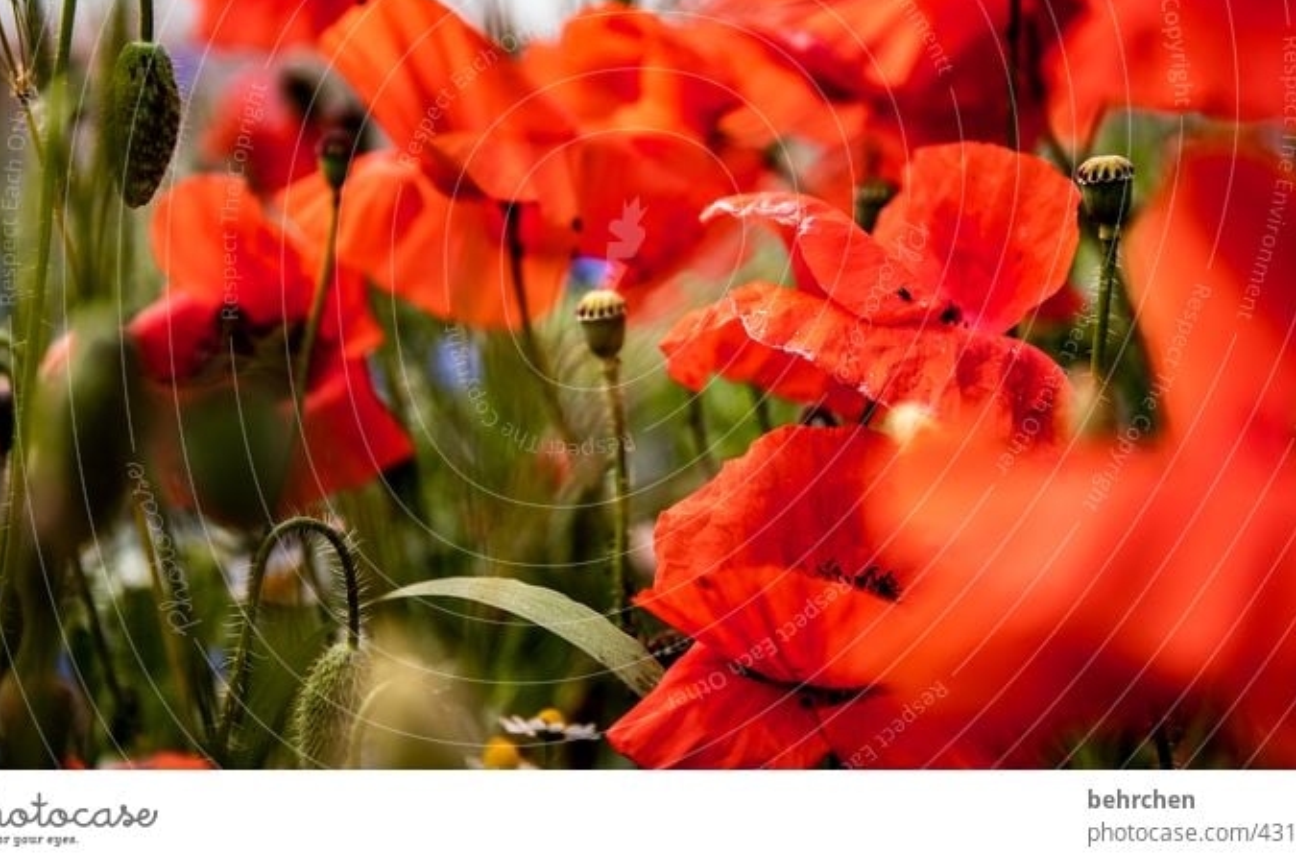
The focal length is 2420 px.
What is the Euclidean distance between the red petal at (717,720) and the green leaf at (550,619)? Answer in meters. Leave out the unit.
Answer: 0.036
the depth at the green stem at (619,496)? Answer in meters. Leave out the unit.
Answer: 0.467
